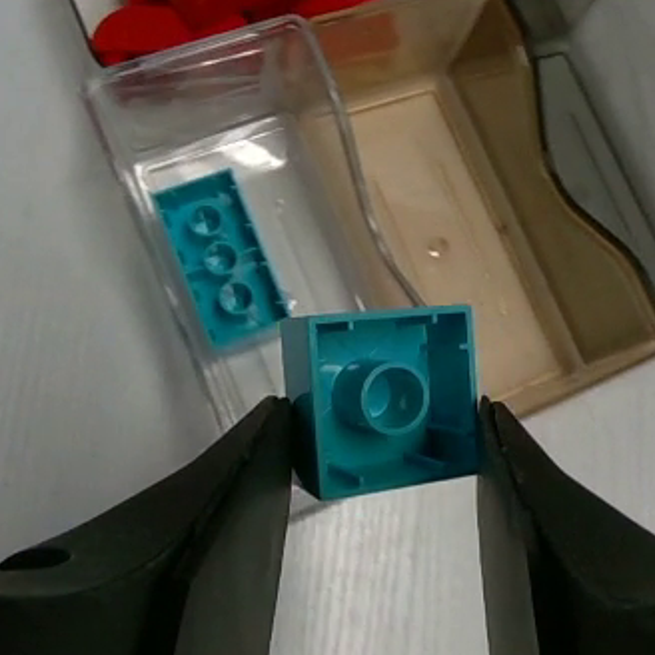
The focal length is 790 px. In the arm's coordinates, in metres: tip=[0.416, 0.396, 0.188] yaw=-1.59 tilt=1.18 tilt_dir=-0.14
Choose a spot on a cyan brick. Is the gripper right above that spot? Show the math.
Cyan brick: at (380, 398)
Where the gripper would land: (386, 420)
Error right in the picture ≈ -0.004 m
Error up in the picture ≈ 0.002 m
Picture right, in the arm's axes = (cos(yaw), sin(yaw)) = (cos(-1.59), sin(-1.59)) = (-0.019, -1.000)
Picture up, in the arm's axes = (-sin(yaw), cos(yaw)) = (1.000, -0.019)
Move = error right · picture right + error up · picture up = -0.004 · (-0.019, -1.000) + 0.002 · (1.000, -0.019) = (0.002, 0.004) m
New position = tip + move = (0.416, 0.396) + (0.002, 0.004) = (0.418, 0.400) m
Distance to move = √(0.002² + 0.004²) = 0.004 m
Lined up (within 0.02 m)? 0.004 < 0.02, so yes
